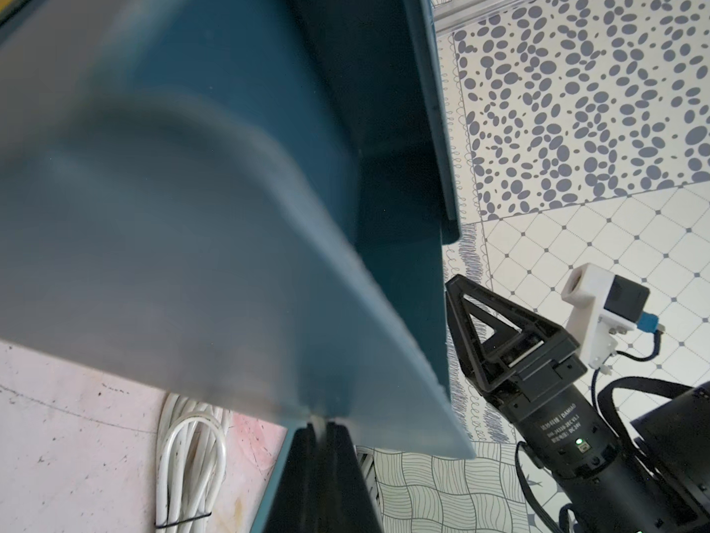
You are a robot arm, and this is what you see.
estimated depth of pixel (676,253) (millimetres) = 525
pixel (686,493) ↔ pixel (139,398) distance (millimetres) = 379
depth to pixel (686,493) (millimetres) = 253
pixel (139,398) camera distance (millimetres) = 230
